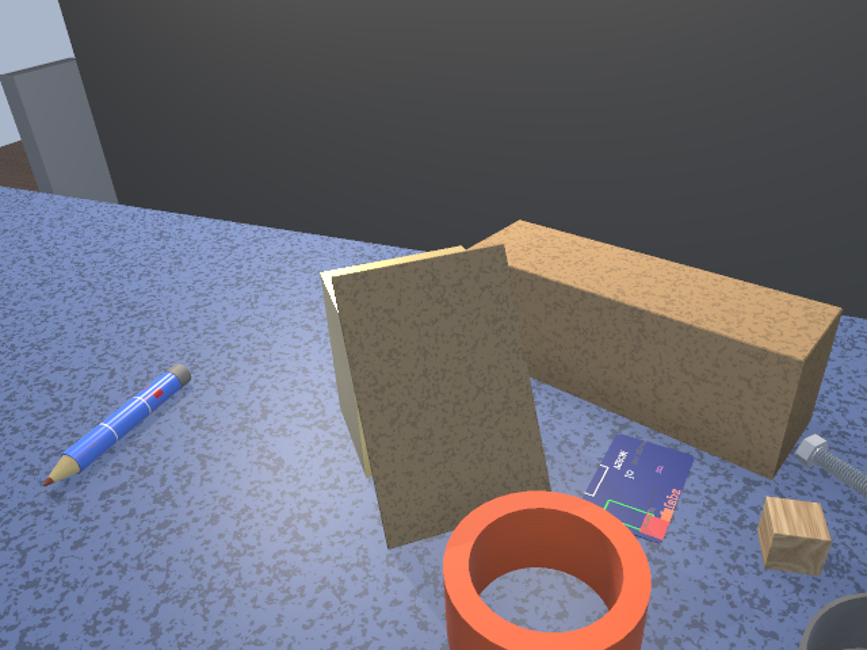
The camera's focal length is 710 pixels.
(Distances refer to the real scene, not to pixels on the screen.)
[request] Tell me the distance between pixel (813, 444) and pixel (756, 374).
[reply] Approximately 7.2 cm.
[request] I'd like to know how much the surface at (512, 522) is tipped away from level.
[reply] Approximately 90°.
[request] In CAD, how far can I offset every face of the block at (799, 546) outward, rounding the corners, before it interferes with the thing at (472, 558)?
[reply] Approximately 8.3 cm.
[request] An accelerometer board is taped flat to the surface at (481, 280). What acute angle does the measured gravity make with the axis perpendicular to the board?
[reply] Approximately 62°.
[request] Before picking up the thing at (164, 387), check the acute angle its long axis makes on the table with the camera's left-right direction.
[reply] Approximately 67°.
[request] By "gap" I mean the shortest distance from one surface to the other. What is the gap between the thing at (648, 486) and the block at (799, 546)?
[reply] Approximately 4.7 cm.
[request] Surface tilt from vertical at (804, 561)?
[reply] Approximately 0°.
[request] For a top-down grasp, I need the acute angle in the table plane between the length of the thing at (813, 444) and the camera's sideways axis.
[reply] Approximately 62°.
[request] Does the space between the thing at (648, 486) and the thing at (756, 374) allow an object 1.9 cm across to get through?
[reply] No.
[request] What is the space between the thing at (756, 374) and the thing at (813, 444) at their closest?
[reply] Approximately 0.4 cm.
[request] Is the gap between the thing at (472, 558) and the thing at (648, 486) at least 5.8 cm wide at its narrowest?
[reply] No.
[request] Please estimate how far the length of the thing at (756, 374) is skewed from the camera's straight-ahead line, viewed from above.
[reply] Approximately 47°.
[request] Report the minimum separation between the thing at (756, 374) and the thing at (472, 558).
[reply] Approximately 13.1 cm.
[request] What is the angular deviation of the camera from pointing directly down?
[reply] Approximately 59°.
